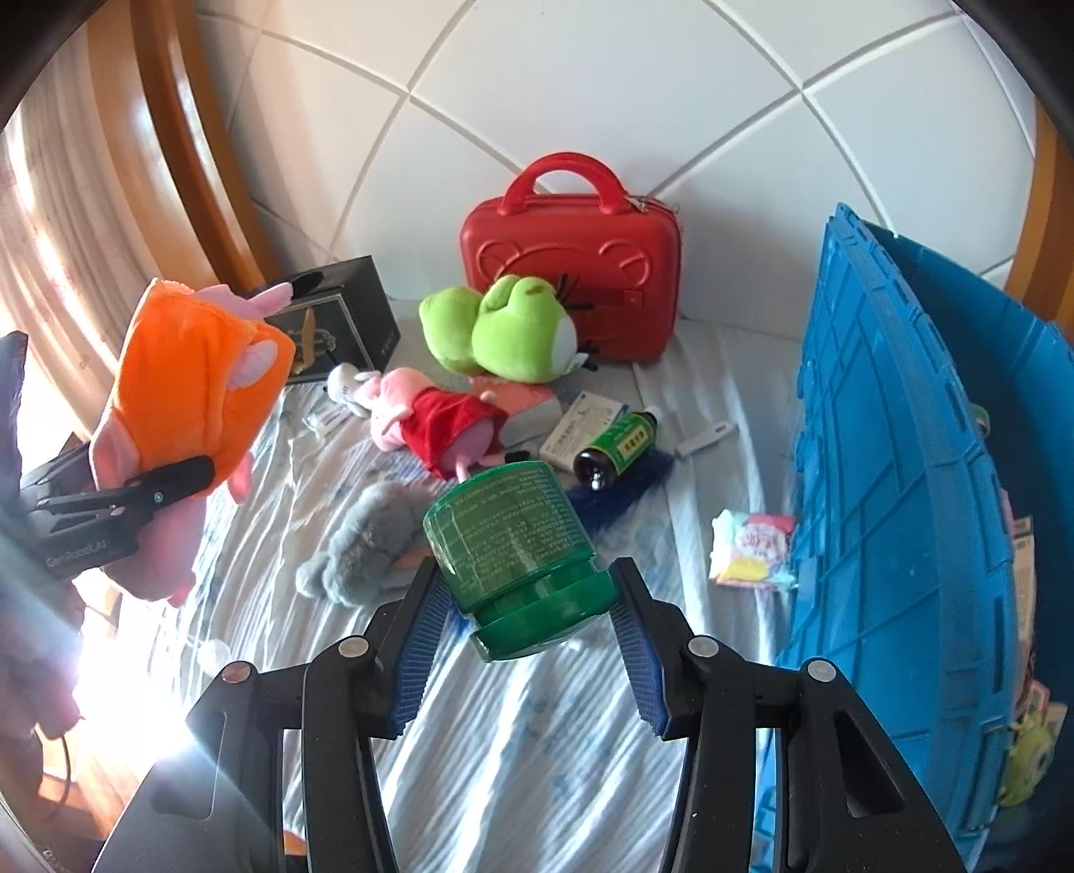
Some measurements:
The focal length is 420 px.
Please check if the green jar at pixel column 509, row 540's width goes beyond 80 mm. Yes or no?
no
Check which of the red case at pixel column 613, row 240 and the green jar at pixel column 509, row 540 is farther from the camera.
the red case
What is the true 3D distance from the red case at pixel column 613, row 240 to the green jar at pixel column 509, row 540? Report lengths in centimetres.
around 46.2 cm
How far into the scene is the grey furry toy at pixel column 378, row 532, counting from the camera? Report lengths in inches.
around 15.6 in
